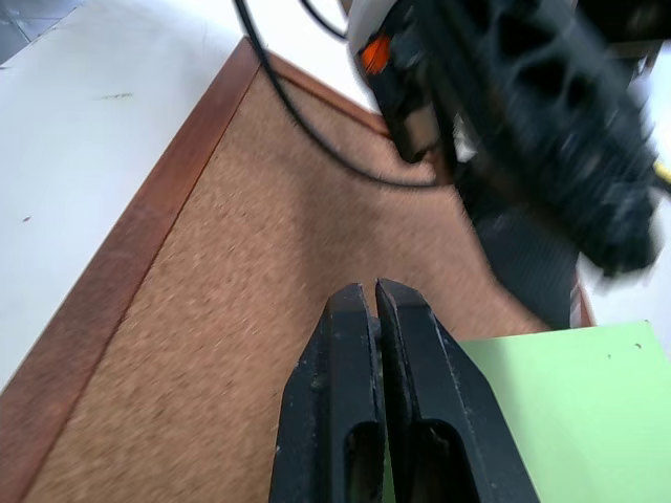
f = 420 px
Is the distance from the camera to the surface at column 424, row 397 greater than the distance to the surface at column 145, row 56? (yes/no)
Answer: no
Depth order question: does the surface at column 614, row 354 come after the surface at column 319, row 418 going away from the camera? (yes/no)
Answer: yes
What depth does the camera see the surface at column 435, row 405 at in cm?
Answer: 6.1cm
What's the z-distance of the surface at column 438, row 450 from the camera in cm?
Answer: 6.1cm
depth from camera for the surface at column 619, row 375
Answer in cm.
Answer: 11.1cm
